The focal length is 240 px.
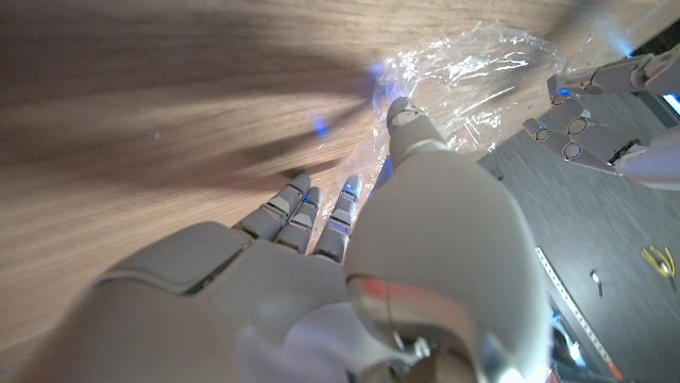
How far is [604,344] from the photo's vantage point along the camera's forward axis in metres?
1.486

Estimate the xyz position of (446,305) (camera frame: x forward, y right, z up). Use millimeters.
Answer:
(47, 21, -20)

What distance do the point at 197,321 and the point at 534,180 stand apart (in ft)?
6.733

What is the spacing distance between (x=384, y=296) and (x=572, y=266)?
2.127 metres

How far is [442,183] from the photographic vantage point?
59mm

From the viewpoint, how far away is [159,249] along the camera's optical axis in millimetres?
61

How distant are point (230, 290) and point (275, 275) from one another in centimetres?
1.2

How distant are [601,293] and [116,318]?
2.193 meters

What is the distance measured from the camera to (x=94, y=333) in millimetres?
46

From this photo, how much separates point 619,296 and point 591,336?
1.067 ft

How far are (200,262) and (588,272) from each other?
7.024ft

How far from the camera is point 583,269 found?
1.489 meters

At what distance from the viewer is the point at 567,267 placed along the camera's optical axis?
1.559 meters

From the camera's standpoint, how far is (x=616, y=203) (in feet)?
4.298

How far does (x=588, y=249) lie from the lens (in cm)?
144.9

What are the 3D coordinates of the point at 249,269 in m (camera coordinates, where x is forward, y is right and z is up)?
(0.063, -0.026, -0.017)

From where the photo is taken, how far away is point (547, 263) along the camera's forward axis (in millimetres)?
1637

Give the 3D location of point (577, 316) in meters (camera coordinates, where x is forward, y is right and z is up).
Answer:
(1.552, 1.536, -0.707)
